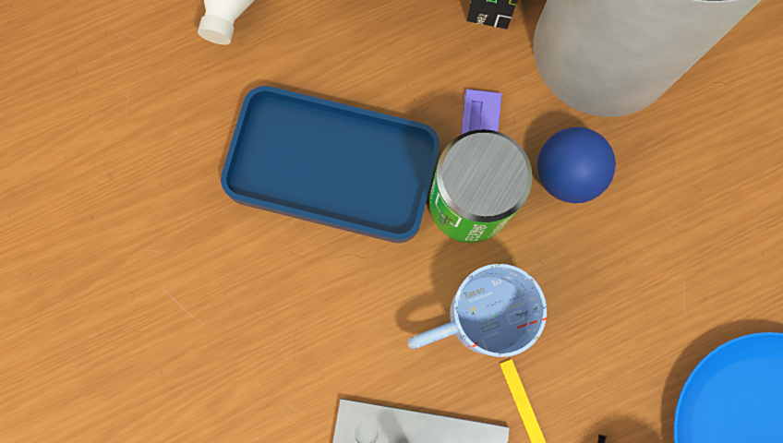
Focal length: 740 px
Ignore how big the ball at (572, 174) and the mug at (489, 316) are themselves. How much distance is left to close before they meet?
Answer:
79 mm
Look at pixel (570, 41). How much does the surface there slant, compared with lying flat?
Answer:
90°
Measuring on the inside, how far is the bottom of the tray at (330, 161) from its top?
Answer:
16 mm
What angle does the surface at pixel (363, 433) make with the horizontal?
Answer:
0°
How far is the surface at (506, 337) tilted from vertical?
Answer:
90°
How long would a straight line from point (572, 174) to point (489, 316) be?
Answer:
141 mm
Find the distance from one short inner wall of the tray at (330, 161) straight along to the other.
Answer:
172 mm
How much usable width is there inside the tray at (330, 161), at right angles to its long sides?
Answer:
99 mm
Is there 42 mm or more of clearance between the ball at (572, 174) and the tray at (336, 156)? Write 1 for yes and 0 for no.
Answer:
1
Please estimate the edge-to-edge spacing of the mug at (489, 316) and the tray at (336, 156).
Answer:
61 mm
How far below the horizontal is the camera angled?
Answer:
79°
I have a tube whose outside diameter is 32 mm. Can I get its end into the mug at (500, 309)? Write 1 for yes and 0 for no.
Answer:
1
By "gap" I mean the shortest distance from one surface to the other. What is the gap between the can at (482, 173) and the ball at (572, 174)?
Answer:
24 mm
